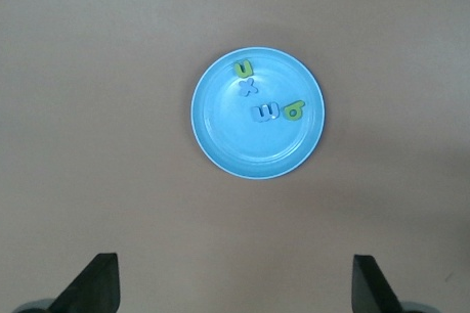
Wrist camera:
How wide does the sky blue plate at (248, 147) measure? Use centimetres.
roughly 20 centimetres
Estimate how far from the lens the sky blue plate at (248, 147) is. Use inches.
roughly 24 inches
